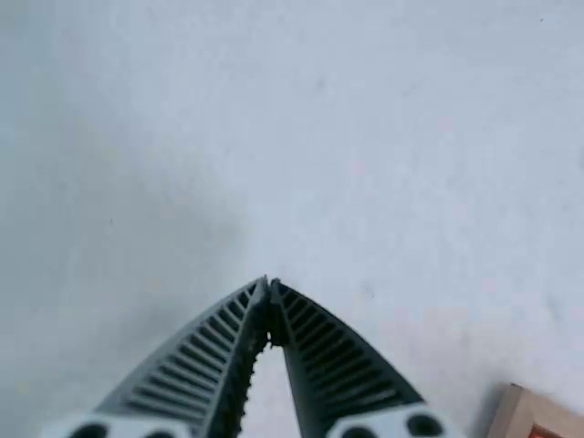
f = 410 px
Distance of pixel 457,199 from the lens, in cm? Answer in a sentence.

The depth of pixel 457,199 is 16.6 centimeters.

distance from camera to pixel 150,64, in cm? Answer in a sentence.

From the lens, pixel 150,64 is about 16.0 centimeters away.

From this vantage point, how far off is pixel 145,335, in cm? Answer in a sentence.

Seen from the camera, pixel 145,335 lies at a depth of 14.7 centimeters.

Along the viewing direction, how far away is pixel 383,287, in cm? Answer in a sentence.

The camera sees pixel 383,287 at a depth of 15.8 centimeters.

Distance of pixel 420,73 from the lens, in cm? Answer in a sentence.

The depth at pixel 420,73 is 17.1 centimeters.

